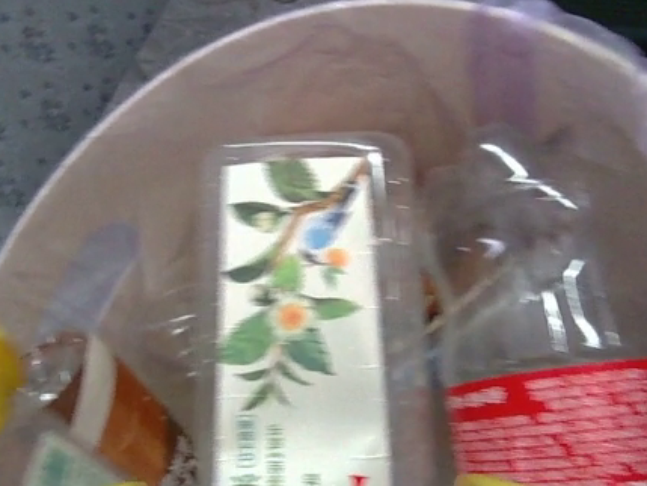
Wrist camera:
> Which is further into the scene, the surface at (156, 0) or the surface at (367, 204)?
surface at (156, 0)
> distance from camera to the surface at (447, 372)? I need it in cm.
15.2
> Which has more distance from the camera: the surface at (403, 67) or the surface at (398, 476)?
surface at (403, 67)
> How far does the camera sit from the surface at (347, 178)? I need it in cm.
15.5
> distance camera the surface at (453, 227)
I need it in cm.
16.4
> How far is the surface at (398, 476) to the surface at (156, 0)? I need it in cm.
83.3
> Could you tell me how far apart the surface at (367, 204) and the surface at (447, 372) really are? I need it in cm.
4.8
